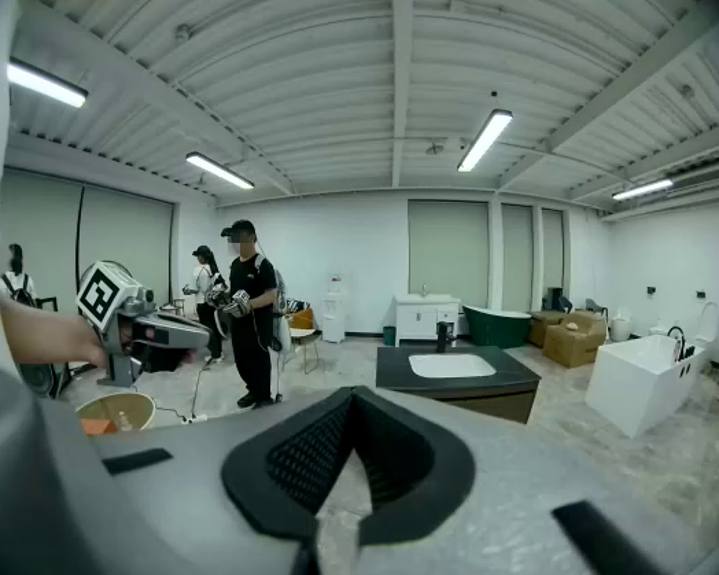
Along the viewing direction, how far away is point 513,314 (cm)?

Its depth is about 308.3 cm.

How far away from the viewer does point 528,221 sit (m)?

Its depth is about 3.445 m.

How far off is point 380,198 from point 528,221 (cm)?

~307.8 cm

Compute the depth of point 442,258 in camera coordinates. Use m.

3.724 m, roughly.

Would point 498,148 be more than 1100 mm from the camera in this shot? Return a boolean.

true

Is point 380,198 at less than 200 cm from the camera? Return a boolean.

false

